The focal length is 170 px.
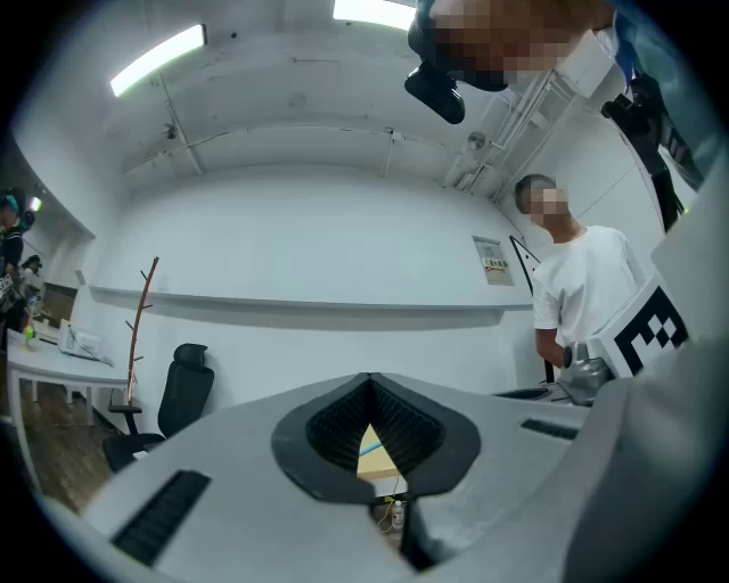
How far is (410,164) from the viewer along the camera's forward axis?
66.95 inches

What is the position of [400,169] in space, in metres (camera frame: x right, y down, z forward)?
(0.413, -1.426, 1.761)

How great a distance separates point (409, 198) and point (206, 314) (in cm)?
211.2

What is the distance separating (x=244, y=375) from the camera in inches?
37.98

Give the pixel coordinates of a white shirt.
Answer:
(581, 290)

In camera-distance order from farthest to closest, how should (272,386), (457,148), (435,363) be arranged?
1. (457,148)
2. (435,363)
3. (272,386)

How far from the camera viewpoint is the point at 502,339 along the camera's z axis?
4.423ft

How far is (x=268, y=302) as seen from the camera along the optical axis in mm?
1071

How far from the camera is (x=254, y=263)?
1.108 metres

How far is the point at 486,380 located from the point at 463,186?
2228 millimetres

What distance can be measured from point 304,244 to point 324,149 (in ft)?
3.942

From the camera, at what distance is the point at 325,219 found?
134.6 centimetres

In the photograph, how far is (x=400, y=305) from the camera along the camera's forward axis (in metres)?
1.183

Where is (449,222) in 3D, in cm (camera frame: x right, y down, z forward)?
(85.2, -68.5, 157.8)

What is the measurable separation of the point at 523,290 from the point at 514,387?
98.0 cm

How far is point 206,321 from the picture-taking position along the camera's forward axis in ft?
3.401

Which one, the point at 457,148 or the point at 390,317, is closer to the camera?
the point at 390,317

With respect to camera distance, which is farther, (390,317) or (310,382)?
(390,317)
